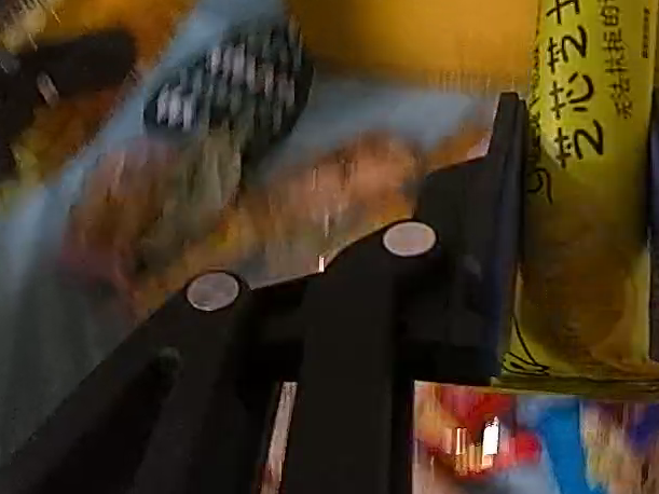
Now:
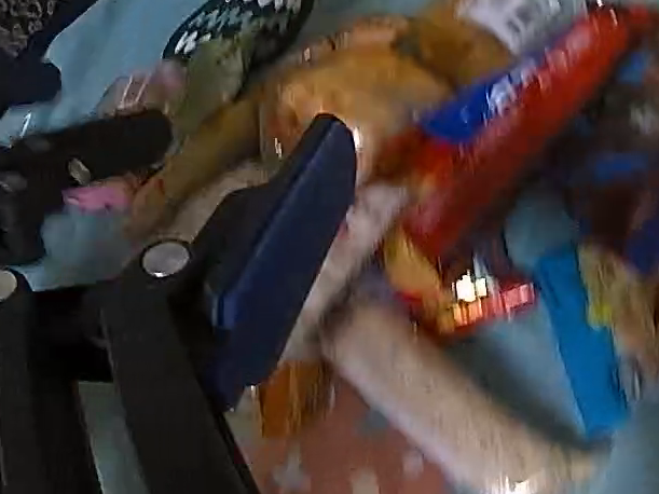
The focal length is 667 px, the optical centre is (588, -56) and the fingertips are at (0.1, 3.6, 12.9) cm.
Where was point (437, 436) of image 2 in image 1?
out of view
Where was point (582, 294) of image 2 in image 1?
[582, 454]
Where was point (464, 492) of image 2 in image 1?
out of view
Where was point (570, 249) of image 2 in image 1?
[572, 415]
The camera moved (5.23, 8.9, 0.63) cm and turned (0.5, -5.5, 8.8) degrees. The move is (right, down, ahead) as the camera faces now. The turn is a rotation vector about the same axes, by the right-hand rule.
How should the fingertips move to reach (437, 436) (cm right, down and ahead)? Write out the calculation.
Same point in image 1: out of view, so can't triangulate
Depth by eye ≈ 16.2 cm
Right of the camera ≈ -4.7 cm
Down from the camera ≈ 15.4 cm
From the fingertips = (right, down, depth) − fingertips = (-4.7, 15.4, 16.2) − (0.1, 3.6, 12.9) = (-4.8, 11.8, 3.3) cm
Is that point where the fingertips would close? no
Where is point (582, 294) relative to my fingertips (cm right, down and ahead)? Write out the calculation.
Same point in image 1: (582, 454)
Lens distortion: too large to triangulate
Depth by eye ≈ 20.7 cm
Right of the camera ≈ -0.2 cm
Down from the camera ≈ 12.1 cm
From the fingertips = (right, down, depth) − fingertips = (-0.2, 12.1, 20.7) − (0.1, 3.6, 12.9) = (-0.3, 8.5, 7.8) cm
Is that point where the fingertips would close? no
